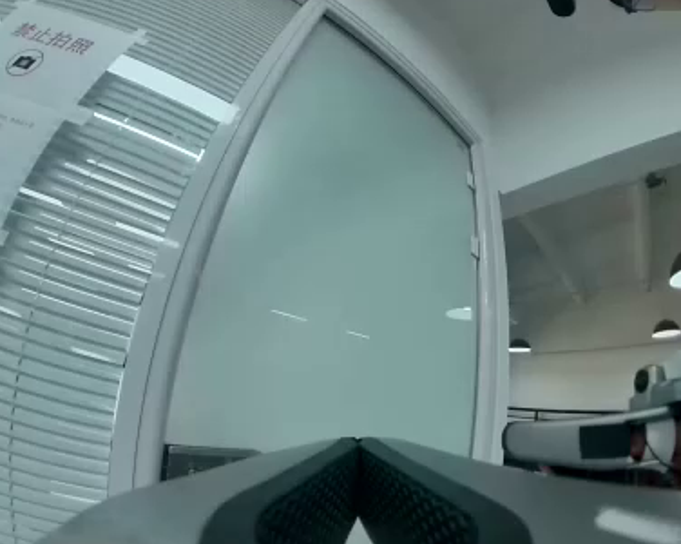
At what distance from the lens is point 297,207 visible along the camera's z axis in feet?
1.812

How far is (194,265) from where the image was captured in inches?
14.68

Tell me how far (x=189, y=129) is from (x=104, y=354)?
37.1 centimetres

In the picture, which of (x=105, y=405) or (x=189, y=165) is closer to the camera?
(x=105, y=405)

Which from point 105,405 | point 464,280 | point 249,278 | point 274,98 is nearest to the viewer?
point 105,405

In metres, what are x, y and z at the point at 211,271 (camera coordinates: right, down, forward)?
(-0.209, -0.004, 0.420)

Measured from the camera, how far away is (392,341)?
627mm

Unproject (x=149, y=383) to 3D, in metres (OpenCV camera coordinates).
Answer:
(-0.248, 0.139, 0.294)

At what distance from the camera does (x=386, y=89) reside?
0.880m

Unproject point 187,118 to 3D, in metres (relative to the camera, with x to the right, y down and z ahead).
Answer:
(-0.262, -0.268, 0.410)

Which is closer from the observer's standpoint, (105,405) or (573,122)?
(105,405)

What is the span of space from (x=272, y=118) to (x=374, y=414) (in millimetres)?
687

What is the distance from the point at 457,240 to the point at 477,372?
0.452m

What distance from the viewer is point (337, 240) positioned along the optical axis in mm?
598

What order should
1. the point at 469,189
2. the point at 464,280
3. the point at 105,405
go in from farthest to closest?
the point at 469,189
the point at 464,280
the point at 105,405

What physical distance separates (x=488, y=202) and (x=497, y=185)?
182 millimetres

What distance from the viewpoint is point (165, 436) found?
1.043 feet

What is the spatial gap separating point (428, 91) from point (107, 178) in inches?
44.13

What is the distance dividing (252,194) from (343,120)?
1.234 ft

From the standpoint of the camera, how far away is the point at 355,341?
56.6cm

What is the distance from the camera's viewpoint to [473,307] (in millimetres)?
870

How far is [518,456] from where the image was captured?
135 millimetres

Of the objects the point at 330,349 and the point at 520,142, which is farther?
the point at 520,142
